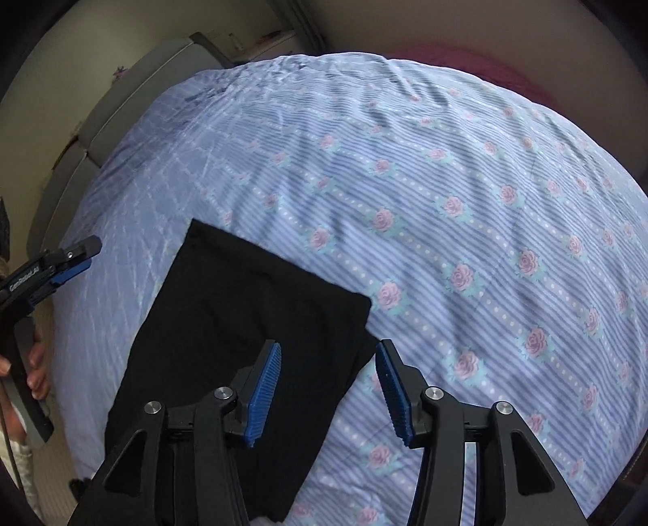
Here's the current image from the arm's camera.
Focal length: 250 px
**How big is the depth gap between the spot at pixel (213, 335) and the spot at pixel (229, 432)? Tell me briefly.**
Roughly 170 mm.

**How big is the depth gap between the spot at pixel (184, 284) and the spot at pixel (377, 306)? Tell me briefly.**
Roughly 76 mm.

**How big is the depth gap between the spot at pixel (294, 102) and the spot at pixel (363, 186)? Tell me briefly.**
Roughly 119 mm.

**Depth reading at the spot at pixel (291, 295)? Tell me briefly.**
About 214 mm.

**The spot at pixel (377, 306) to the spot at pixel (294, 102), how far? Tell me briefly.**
Estimated: 385 mm.

